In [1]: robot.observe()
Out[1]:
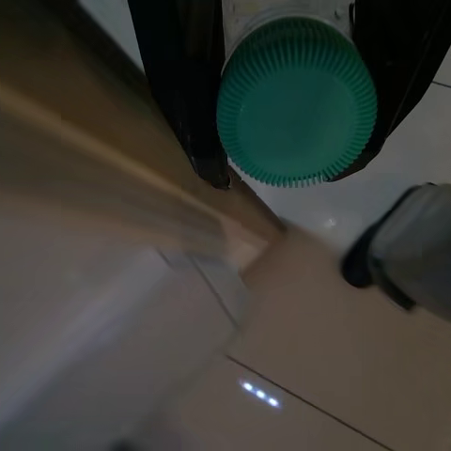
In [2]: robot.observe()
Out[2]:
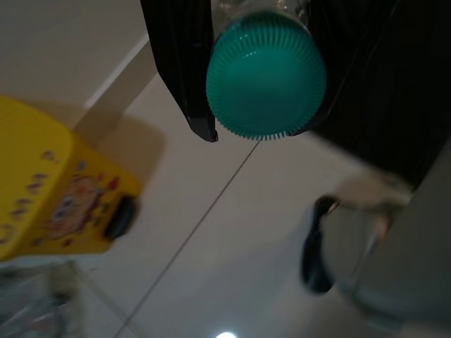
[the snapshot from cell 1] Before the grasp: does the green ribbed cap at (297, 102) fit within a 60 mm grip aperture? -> Yes
